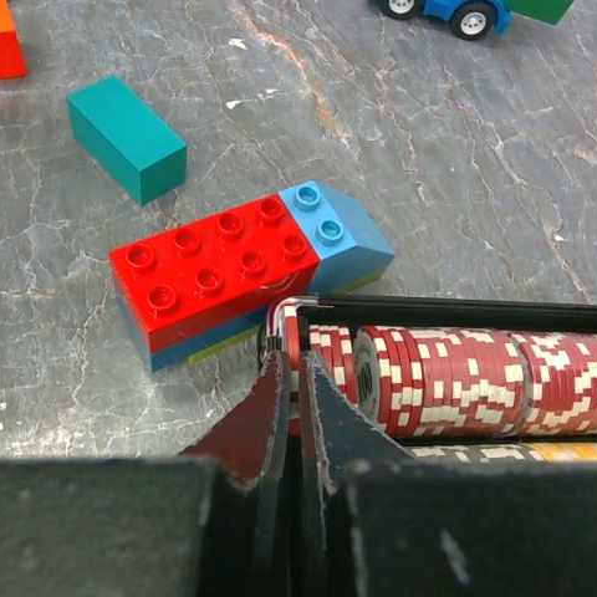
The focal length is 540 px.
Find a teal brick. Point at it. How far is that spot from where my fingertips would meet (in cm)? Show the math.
Where the fingertips would meet: at (297, 362), depth ≈ 14.9 cm
Teal brick: at (123, 133), depth ≈ 22.3 cm
Forward = object depth - fingertip depth = 22.3 - 14.9 = 7.4 cm
Right of the fingertips ≈ -7.3 cm
Down from the fingertips ≈ -8.7 cm
Distance = √(forward² + right² + down²) = √(7.4² + (-7.3)² + (-8.7)²) = 13.6 cm
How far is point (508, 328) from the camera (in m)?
0.21
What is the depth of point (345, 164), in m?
0.28
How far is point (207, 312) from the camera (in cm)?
17.4
